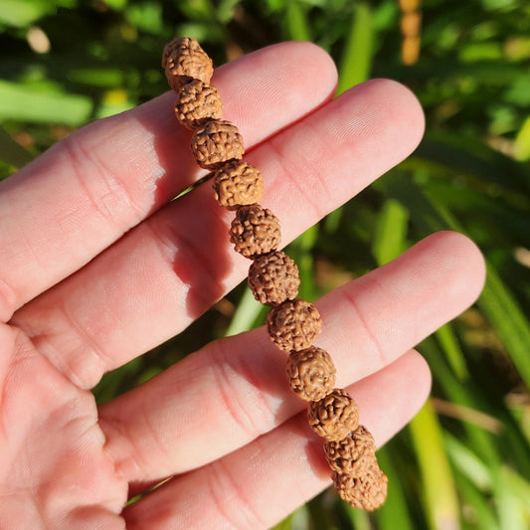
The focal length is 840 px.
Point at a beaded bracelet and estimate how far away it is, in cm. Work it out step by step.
Location: (273, 275)
Opposite edges: (174, 41), (373, 506)
Size in pixels = sqrt((373 - 174)^2 + (506 - 41)^2) = 506 px
Physical size ≈ 8.4 cm
Depth = focal length * physical size / size in pixels = 840 * 8.4 / 506 = 13.9 cm
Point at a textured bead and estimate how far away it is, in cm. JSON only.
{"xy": [363, 486], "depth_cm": 13.8}
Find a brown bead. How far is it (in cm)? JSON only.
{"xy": [273, 278], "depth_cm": 13.8}
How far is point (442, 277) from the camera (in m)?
0.146
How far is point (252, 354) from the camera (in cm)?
14.6
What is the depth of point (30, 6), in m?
0.177
